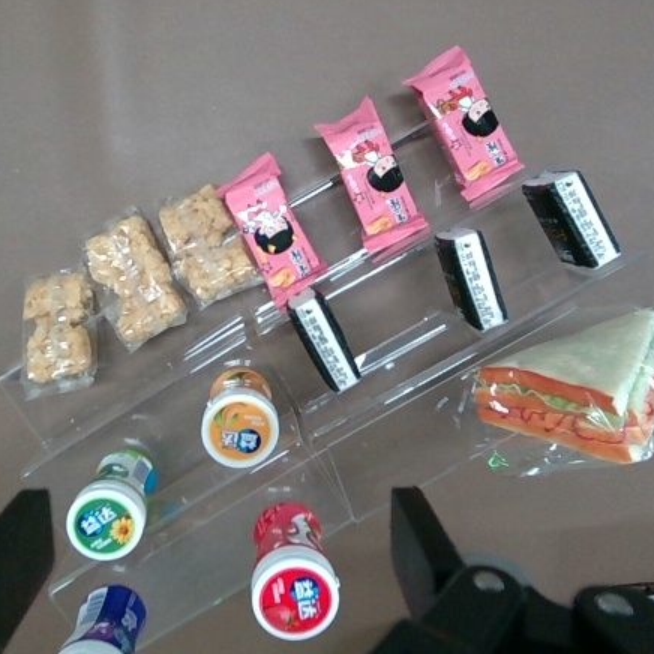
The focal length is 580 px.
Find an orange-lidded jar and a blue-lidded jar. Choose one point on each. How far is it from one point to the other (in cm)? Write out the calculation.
Orange-lidded jar: pixel (240, 426), depth: about 41.1 cm
Blue-lidded jar: pixel (107, 620), depth: about 39.7 cm
Offset in the image plane: about 16.1 cm
Depth offset = 41.1 - 39.7 = 1.4 cm
Straight-line distance = sqrt(offset in the image plane^2 + depth offset^2) = sqrt(16.1^2 + 1.4^2) = 16.2 cm
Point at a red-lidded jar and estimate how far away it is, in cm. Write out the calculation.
Location: (294, 582)
Opposite edges: (254, 571), (335, 571)
Apparent size = 335 - 254 = 81 px
Real size: about 5.1 cm
Depth = focal length * real size / apparent size = 580 * 5.1 / 81 = 36.5 cm
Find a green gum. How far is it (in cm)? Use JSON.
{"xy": [110, 512], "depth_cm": 41.4}
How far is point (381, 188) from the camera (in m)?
0.496
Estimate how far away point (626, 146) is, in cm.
56.0
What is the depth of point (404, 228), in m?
0.505
